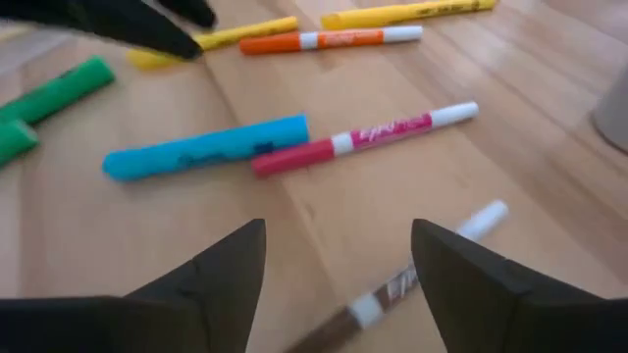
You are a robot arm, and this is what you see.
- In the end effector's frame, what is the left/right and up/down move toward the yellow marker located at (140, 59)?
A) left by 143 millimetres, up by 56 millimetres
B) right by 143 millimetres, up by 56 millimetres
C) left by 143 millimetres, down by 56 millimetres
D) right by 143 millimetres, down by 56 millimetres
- A)
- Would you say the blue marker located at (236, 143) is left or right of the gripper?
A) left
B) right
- A)
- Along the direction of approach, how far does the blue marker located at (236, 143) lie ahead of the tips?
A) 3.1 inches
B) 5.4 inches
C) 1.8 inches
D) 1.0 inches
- A)
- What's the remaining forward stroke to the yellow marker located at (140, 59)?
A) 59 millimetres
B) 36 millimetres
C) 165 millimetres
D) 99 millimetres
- C)
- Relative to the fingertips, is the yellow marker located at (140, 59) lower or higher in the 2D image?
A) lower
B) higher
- B)
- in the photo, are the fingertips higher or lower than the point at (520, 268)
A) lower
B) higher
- B)
